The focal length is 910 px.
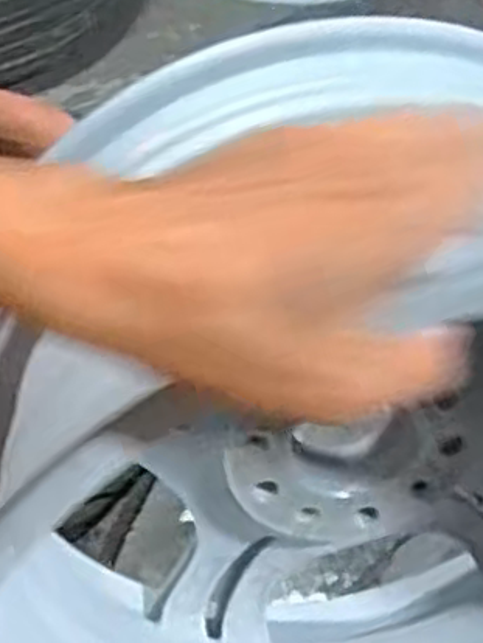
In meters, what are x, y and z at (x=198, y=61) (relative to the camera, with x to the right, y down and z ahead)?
(-0.022, -0.132, 0.451)

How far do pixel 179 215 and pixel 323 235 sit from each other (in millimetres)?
38

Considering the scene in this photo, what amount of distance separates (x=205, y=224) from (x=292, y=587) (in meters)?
0.56

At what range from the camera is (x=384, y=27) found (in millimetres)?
453

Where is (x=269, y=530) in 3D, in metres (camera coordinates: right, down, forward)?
(0.016, 0.123, 0.581)

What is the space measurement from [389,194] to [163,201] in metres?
0.06

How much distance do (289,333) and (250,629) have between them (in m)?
0.47

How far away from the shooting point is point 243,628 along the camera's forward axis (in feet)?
2.15

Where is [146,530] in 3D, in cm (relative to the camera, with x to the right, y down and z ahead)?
(-7.5, 16.0, 74.8)

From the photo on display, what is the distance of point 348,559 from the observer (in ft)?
2.46

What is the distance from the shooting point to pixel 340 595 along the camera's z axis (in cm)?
73.7

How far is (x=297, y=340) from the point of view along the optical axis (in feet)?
0.78

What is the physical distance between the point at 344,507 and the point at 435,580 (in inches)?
6.93

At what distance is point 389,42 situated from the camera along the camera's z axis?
1.507 feet

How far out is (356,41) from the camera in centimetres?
45.6

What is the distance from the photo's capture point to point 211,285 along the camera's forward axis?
23.0 centimetres

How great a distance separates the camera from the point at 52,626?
53.3 cm

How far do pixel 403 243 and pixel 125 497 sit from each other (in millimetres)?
552
